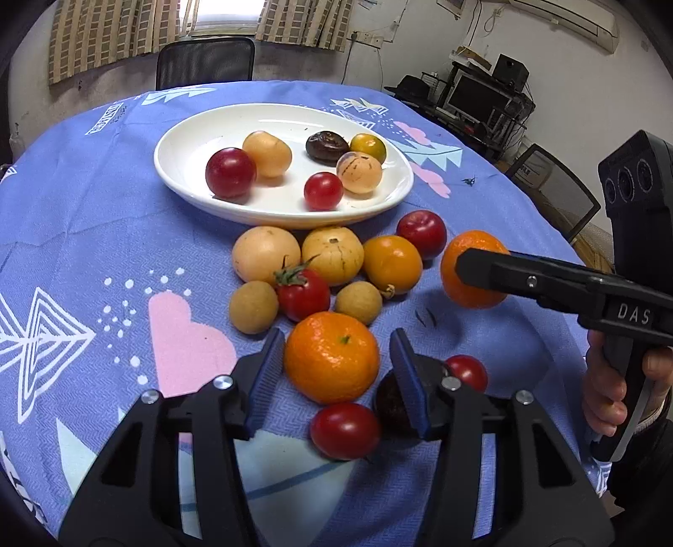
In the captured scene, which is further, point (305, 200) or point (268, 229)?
point (305, 200)

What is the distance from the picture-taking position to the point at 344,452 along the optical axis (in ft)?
0.285

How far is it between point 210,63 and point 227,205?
109.6 cm

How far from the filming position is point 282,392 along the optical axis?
0.383 ft

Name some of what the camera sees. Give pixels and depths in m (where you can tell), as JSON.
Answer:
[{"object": "desk", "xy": [84, 236]}, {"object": "plate", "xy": [189, 139], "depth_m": 0.222}]

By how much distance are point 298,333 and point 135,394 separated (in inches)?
3.76

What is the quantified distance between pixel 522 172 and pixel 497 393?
1515 mm

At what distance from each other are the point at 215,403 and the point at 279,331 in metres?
0.051

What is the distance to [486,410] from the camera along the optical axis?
0.064 metres

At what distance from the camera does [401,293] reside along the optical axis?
163mm

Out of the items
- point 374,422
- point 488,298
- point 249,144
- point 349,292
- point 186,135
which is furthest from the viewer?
point 186,135

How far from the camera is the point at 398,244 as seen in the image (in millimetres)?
162

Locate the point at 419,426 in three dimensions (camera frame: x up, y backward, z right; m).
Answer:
(-0.051, -0.069, 0.027)

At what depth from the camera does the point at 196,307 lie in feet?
0.441

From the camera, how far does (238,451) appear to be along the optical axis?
3.54 inches

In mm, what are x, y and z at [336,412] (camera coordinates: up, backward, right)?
(-61, -96, 0)

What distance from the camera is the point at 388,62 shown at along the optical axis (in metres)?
1.232

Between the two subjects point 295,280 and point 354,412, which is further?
point 295,280
